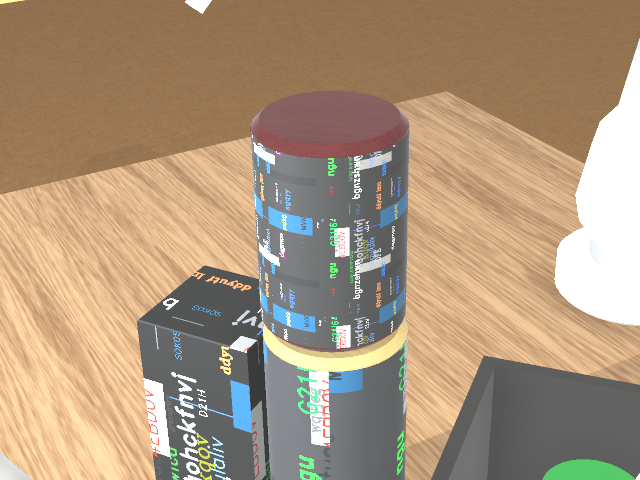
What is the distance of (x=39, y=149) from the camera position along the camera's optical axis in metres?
3.346

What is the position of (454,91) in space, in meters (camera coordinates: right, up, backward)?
(0.457, 0.505, -3.705)

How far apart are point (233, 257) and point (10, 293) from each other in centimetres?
21.2

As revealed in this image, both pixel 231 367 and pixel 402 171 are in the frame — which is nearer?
pixel 402 171

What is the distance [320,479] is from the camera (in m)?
0.558

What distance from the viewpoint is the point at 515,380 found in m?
0.689

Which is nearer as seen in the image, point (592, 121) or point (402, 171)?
point (402, 171)

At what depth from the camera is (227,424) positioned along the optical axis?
1.964ft

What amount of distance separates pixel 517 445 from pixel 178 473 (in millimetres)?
224

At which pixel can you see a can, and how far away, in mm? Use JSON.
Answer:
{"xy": [337, 410], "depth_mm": 536}

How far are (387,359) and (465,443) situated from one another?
0.409 ft

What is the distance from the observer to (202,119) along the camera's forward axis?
353.2 centimetres

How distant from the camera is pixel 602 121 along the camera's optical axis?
3.234 ft

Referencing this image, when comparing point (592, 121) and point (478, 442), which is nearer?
point (478, 442)

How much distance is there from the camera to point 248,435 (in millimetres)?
595

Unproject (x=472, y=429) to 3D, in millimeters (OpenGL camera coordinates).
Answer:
(90, -112, -646)

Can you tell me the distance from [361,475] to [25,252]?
62.1cm

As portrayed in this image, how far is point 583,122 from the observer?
344.2cm
